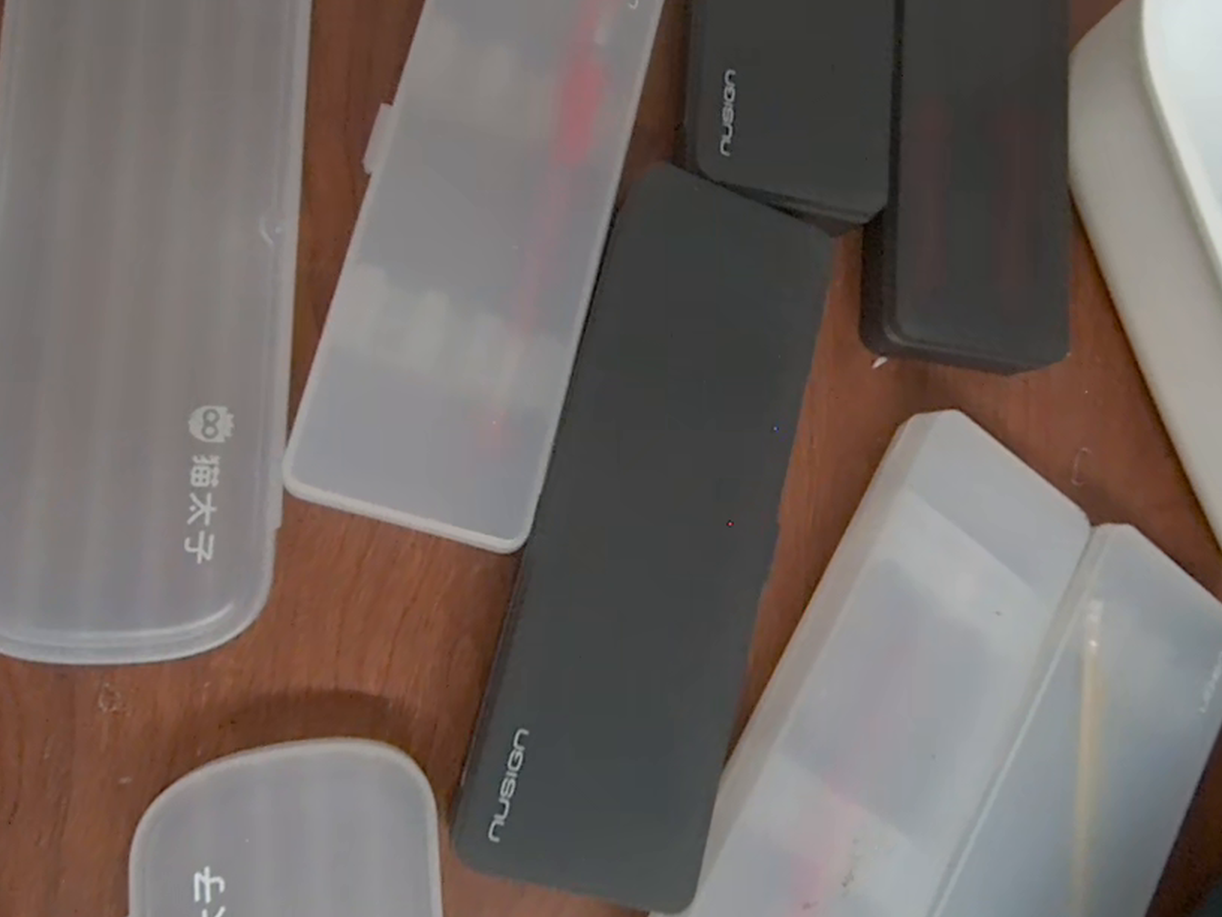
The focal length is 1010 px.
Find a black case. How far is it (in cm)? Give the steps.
Location: (650, 547)
Edge pixels: (537, 509), (770, 566)
Size in the image = √((770 - 537)² + (566 - 509)²) = 240 px
Actual size ≈ 7.2 cm
Depth = focal length · actual size / size in the image = 1010 · 7.2 / 240 = 30.3 cm
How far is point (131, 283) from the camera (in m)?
0.267
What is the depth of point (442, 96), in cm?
29.2
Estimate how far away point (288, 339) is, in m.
0.278
